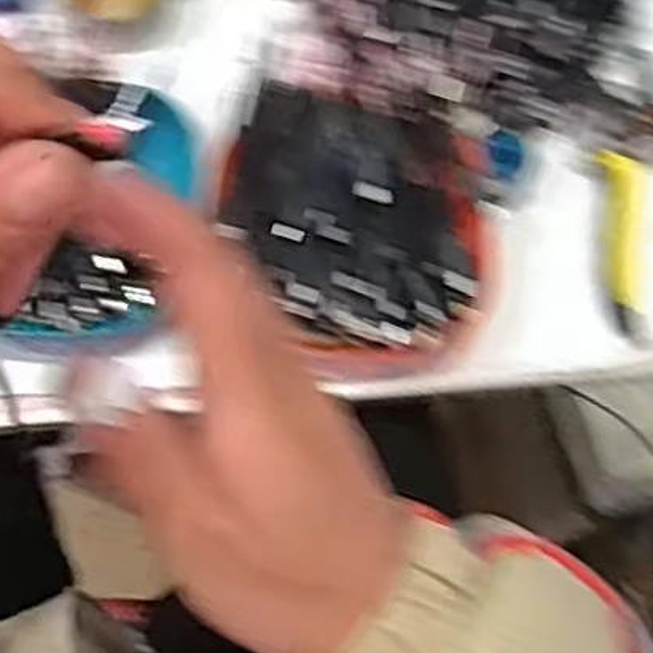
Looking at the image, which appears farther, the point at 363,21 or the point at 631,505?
the point at 631,505

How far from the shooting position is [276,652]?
261mm

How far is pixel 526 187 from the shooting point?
50.8 centimetres

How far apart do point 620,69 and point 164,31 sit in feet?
0.823

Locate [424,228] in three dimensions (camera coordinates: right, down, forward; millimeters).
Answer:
(46, -46, 460)

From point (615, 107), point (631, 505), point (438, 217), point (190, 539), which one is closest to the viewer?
point (190, 539)

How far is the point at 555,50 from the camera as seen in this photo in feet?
1.701

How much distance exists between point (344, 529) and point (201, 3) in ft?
1.232

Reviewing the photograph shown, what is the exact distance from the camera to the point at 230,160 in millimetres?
480

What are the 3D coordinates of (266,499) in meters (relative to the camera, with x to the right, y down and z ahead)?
(-0.015, 0.044, 0.252)

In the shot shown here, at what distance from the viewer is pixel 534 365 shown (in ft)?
1.606

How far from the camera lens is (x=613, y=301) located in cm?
49.4

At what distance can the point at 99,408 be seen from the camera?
9.58 inches

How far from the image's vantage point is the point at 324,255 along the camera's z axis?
45.2 centimetres

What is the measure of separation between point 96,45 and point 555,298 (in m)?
0.270

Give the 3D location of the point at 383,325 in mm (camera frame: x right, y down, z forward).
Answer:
(26, -1, 449)

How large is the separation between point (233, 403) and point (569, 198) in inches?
12.20

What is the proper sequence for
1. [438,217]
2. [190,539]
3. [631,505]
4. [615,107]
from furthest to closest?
[631,505], [615,107], [438,217], [190,539]

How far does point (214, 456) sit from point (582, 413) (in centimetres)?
58.6

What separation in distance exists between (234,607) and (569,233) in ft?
1.018

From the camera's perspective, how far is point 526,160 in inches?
20.13

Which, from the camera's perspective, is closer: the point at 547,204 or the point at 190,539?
the point at 190,539

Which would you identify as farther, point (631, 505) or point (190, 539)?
point (631, 505)
